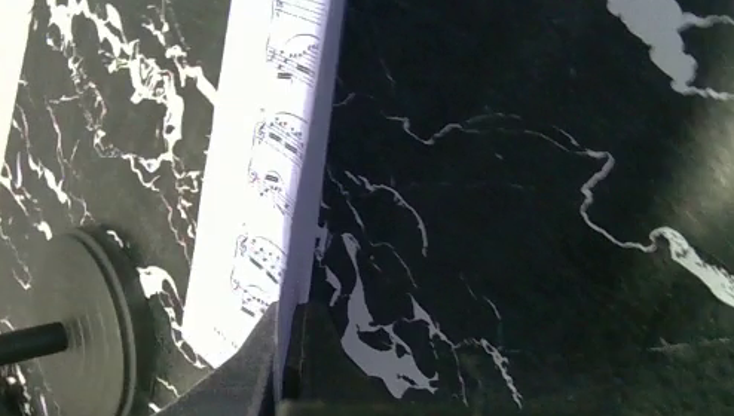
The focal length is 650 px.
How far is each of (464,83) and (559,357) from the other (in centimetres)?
7.9

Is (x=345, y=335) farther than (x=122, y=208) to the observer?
No

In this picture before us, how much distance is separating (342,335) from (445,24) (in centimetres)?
10.7

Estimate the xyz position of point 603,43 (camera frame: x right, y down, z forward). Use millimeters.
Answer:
(56, -39, 160)

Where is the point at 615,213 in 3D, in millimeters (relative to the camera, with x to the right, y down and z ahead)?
(60, 1, 161)

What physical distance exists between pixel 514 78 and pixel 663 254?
5.8cm

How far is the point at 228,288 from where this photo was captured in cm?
26.3

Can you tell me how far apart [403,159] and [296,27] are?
0.064 metres

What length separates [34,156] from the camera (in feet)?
1.241

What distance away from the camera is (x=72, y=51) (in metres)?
0.336

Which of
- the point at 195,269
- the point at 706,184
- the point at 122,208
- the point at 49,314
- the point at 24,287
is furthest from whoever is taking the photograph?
the point at 24,287

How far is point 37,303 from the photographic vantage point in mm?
351

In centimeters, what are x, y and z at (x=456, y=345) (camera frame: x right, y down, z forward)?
(2.7, 4.1, 19.3)

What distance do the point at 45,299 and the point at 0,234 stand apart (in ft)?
0.394

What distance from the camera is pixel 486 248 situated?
0.605ft

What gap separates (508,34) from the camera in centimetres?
17.5

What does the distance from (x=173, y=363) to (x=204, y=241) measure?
69mm

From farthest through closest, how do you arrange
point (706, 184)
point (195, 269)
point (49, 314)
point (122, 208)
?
point (49, 314) → point (122, 208) → point (195, 269) → point (706, 184)

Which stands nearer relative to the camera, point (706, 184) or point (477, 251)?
point (706, 184)

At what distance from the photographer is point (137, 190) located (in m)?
0.304

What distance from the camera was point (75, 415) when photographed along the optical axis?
1.087 feet

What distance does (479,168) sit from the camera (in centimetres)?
18.4

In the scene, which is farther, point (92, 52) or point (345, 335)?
point (92, 52)
